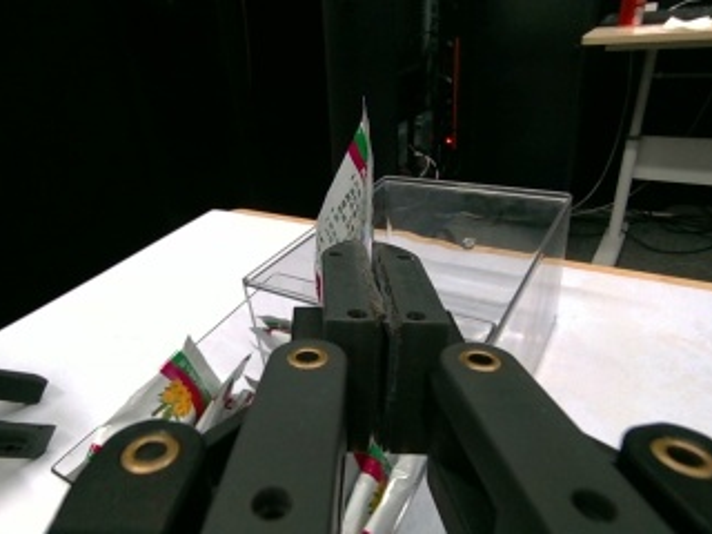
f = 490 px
Measure the surface at (530, 174) to the box seen at (535, 268), straight line. In meters, please. -> 1.56
What's the range from the camera to the box seen at (535, 268) in meters? -> 0.28
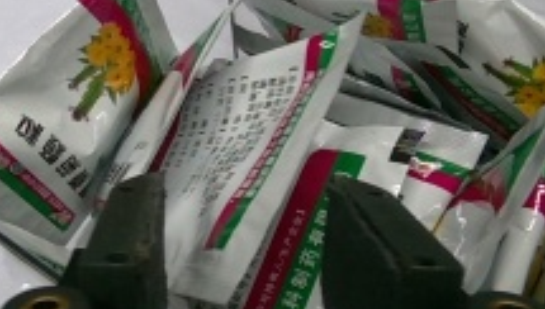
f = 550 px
Measure the surface at (148, 127) to the surface at (77, 31), straight line. In meters, please. -> 0.03
What's the range from the camera to the surface at (447, 92) in meters? -> 0.16
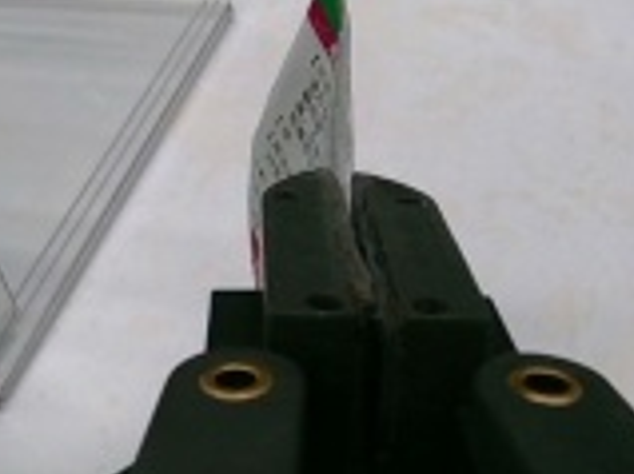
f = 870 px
Measure the surface at (173, 133) to the surface at (416, 424), straight line. In meters, please. -> 0.22
What's the range from the camera to the surface at (293, 408) in meters? -> 0.07
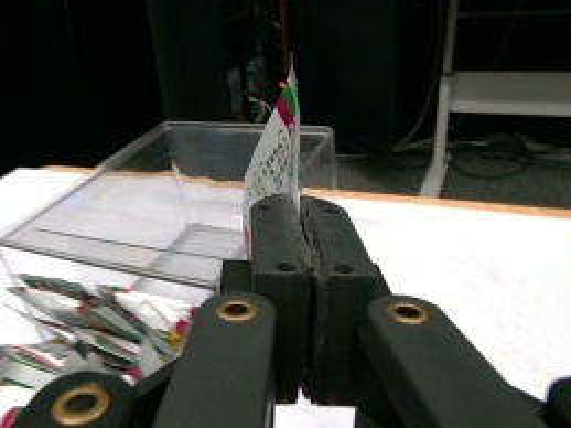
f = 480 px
Measure the surface at (186, 159) to the box seen at (166, 208), straight line. In meters, please. -> 0.05
What's the range from the camera to the surface at (159, 243) in meters? -> 0.43
